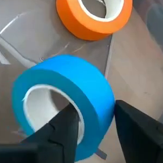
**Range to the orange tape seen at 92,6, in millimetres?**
approximately 164 millimetres

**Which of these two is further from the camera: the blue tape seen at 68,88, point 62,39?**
point 62,39

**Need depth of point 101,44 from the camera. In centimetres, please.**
approximately 17.2 centimetres

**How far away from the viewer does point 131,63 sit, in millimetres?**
approximately 185 millimetres

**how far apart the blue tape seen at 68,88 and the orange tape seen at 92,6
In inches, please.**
approximately 4.2 inches

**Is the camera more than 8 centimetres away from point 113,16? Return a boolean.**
true

